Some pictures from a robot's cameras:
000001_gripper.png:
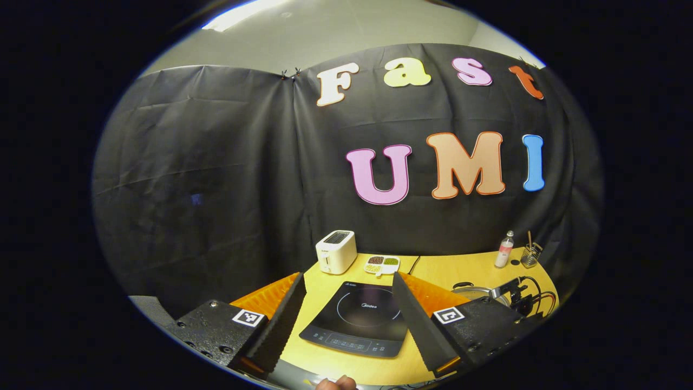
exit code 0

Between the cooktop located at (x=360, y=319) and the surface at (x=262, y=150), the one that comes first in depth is the cooktop located at (x=360, y=319).
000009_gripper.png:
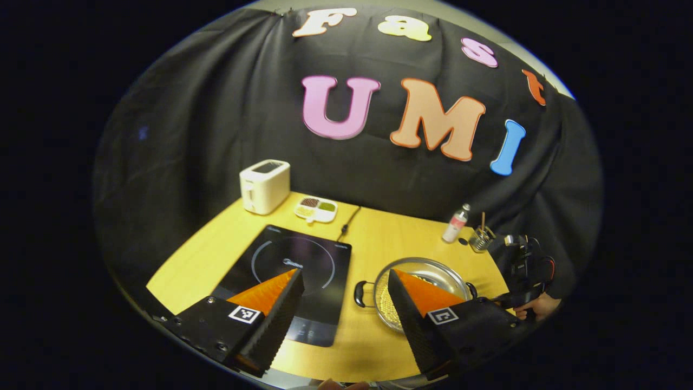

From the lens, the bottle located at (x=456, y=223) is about 55 centimetres away.
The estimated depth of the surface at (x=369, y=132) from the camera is 58 centimetres.
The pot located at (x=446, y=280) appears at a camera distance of 35 centimetres.
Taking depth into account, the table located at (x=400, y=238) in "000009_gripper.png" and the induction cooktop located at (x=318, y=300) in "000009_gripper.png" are 40 centimetres apart.
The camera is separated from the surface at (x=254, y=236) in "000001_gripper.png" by 69 centimetres.
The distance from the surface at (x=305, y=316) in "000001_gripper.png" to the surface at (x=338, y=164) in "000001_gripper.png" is 72 centimetres.
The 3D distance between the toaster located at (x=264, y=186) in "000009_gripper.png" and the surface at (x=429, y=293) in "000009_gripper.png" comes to 55 centimetres.
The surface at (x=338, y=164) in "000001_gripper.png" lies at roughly 79 centimetres from the camera.
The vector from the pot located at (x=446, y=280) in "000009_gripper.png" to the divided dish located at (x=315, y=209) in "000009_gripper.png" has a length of 53 centimetres.
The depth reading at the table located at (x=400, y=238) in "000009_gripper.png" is 59 centimetres.
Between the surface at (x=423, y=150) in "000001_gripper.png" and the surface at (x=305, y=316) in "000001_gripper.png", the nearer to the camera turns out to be the surface at (x=305, y=316) in "000001_gripper.png".
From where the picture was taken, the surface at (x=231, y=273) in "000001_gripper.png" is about 58 centimetres away.
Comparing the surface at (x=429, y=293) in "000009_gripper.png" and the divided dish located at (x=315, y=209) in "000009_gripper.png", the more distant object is the divided dish located at (x=315, y=209) in "000009_gripper.png".
